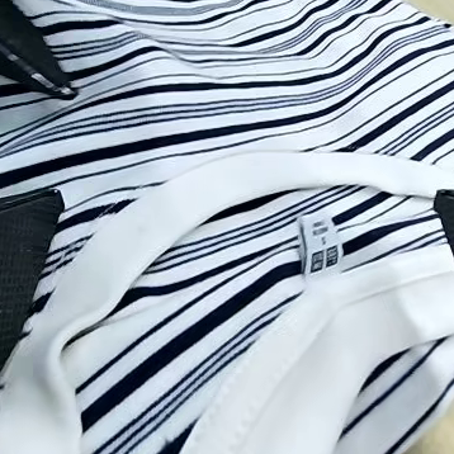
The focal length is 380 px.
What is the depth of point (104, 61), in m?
0.142
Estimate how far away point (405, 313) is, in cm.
10.8
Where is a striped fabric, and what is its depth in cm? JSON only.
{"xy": [277, 46], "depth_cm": 18.4}
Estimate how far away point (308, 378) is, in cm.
9.3
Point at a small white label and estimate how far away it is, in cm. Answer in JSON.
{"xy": [322, 249], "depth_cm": 11.7}
